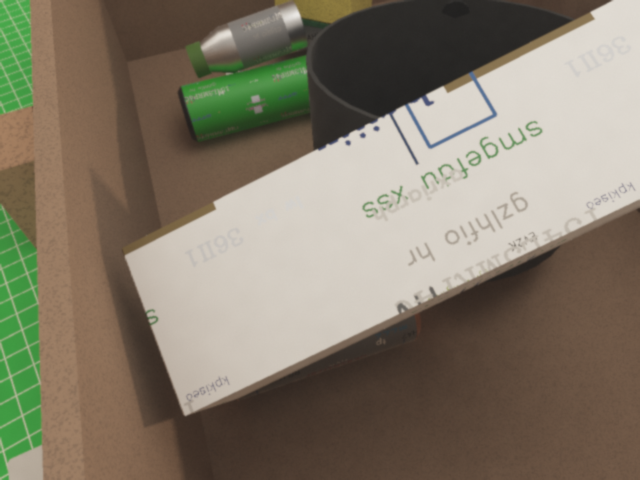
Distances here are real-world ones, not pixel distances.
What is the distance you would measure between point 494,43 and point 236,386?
354 mm

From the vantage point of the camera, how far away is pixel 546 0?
48.6cm

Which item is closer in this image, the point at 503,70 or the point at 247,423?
the point at 503,70

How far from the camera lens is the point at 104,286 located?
0.709ft

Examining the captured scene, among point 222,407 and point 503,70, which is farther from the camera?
point 222,407

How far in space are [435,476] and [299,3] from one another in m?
0.444

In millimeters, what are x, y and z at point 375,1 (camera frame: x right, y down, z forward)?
(67, -289, 662)

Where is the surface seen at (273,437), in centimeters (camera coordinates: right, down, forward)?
(-3.0, 12.9, 35.7)

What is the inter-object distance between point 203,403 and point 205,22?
0.513 m

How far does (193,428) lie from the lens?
0.323m

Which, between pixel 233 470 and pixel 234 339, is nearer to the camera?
pixel 234 339

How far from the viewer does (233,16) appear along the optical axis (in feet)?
2.025

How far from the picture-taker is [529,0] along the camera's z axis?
508 mm

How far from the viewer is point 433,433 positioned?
1.160 feet

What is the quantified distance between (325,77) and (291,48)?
0.379 ft

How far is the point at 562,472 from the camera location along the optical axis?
336 millimetres

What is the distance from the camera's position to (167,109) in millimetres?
563
